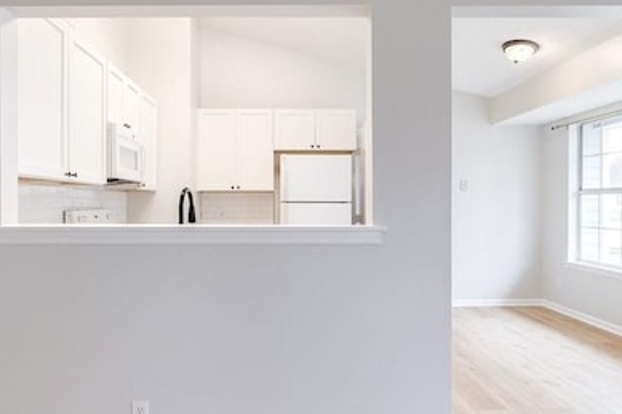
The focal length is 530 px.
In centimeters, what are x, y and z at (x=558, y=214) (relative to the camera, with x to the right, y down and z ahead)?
(279, 9, 614)

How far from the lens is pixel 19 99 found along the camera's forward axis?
2343mm

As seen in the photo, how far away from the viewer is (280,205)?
5.39 m

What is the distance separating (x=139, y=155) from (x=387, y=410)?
9.74 ft

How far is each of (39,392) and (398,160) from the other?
178 centimetres

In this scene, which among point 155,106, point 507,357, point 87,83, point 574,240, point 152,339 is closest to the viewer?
point 152,339

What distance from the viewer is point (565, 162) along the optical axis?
5.98 metres

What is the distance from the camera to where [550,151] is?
6.29m

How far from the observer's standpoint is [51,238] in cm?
214

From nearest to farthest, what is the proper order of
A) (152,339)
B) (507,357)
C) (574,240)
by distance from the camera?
(152,339) < (507,357) < (574,240)

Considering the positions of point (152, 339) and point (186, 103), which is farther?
point (186, 103)

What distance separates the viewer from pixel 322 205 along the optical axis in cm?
538

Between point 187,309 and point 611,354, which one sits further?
point 611,354

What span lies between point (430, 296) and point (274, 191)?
344 centimetres

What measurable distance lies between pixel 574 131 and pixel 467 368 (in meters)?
3.27

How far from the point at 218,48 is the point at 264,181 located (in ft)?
5.30

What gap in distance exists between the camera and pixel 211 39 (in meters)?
5.85

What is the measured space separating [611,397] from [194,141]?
13.4 feet

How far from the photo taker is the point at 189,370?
7.16 ft

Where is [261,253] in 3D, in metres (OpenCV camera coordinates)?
(-0.21, 0.19, 2.20)

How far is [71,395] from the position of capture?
2.15m

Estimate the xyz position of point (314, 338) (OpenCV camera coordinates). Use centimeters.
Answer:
(1, 55, 221)

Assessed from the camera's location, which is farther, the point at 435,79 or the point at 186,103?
the point at 186,103
